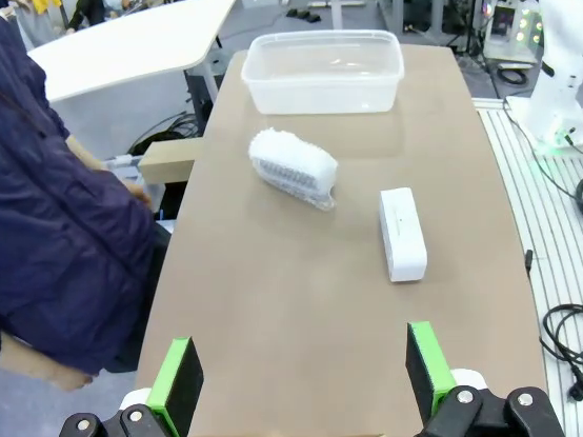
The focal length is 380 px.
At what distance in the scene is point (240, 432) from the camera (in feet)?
1.473

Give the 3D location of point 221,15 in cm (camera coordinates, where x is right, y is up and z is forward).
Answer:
(-24.5, 70.8, 119.1)

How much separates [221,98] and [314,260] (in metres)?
0.493

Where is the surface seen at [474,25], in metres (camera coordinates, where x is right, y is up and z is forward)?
(1.267, 1.361, 2.235)

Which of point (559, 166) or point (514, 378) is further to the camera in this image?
point (559, 166)

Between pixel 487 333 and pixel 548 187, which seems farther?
pixel 548 187

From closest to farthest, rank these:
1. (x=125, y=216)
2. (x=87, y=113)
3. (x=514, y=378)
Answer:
1. (x=514, y=378)
2. (x=125, y=216)
3. (x=87, y=113)

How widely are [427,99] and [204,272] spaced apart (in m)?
0.596

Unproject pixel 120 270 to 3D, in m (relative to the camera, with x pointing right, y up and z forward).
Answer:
(-0.314, -0.093, 0.651)

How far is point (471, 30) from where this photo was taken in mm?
2200

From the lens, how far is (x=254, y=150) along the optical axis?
643 mm

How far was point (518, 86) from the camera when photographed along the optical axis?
212.2cm

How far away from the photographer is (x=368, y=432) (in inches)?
16.94

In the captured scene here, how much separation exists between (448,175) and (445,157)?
46 millimetres

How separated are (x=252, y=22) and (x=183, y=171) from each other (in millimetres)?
1907

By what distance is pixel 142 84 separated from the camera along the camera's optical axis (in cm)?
263.9

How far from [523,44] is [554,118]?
2161 millimetres

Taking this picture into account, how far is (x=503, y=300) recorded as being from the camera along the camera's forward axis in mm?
506

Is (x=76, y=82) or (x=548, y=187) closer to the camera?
(x=548, y=187)

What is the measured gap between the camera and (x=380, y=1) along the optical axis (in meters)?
2.781

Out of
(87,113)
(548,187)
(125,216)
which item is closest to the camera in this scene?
(125,216)

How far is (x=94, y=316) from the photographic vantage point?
0.591m

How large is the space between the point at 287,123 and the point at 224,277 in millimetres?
364
